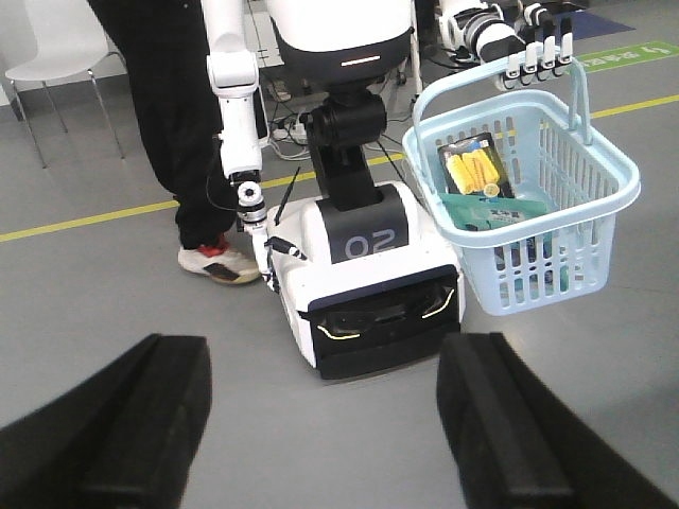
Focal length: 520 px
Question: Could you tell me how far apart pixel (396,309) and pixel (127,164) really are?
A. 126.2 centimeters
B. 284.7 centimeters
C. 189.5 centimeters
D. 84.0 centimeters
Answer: C

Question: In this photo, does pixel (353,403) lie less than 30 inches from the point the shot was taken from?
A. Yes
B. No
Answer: B

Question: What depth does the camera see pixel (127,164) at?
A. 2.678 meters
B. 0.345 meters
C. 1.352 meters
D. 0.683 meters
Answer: A

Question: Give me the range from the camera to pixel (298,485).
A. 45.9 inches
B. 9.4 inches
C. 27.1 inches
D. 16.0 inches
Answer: A

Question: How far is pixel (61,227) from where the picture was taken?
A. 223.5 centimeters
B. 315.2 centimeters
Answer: A

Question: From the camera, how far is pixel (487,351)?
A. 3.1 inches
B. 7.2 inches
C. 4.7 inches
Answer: C

